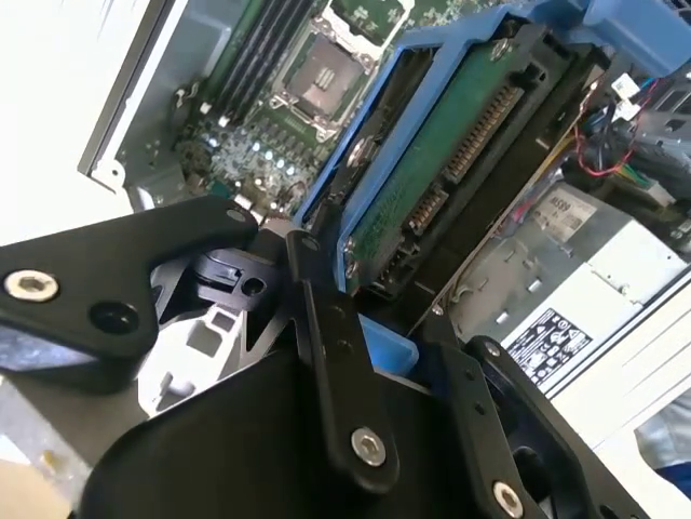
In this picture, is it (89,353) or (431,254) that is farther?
(431,254)

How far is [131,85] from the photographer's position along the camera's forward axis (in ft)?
0.907

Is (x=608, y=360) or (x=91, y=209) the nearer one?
(x=91, y=209)

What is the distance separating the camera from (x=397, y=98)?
16.0 cm

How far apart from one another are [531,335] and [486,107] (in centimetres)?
28.2

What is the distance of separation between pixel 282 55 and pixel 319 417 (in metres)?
0.402

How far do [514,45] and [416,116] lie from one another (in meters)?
0.033

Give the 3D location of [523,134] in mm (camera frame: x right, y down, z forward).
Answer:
(43, -31, 103)

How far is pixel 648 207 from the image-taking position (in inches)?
14.58

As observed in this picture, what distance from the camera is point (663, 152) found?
32.8 cm

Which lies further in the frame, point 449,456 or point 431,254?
point 431,254

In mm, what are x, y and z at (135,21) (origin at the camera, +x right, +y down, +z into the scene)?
(-129, -148, 259)

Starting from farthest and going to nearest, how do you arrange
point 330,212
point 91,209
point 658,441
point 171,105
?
point 658,441, point 171,105, point 91,209, point 330,212

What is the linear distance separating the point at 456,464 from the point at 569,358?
325 mm

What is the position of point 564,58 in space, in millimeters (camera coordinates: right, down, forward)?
(51, -47, 98)

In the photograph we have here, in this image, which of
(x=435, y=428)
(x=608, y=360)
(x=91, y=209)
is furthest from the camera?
(x=608, y=360)

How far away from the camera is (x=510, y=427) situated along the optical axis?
10.0 cm

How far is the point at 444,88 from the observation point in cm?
12.3

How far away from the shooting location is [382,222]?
12.3 cm

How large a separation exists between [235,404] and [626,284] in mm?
345

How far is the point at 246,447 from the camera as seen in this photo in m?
0.062

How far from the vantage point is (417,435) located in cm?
7.9

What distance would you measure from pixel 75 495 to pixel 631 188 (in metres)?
0.447
